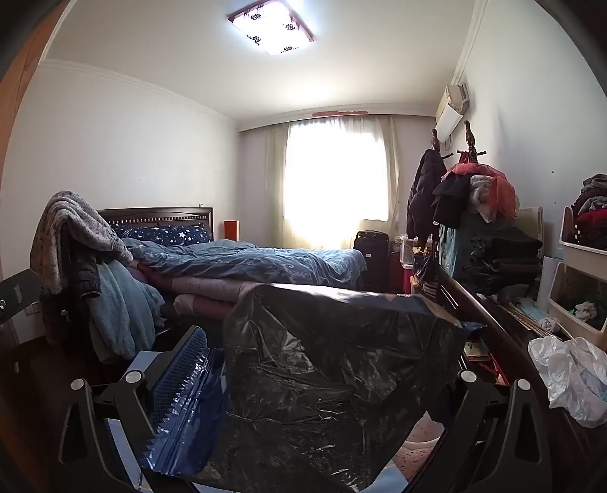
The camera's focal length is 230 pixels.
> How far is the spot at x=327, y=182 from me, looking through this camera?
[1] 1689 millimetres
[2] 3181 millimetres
2
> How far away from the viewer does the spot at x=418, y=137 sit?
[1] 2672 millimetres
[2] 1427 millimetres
1
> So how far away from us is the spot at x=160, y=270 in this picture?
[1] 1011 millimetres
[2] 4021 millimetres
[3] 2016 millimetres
1
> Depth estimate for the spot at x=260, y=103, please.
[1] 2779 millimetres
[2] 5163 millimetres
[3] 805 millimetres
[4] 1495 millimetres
1
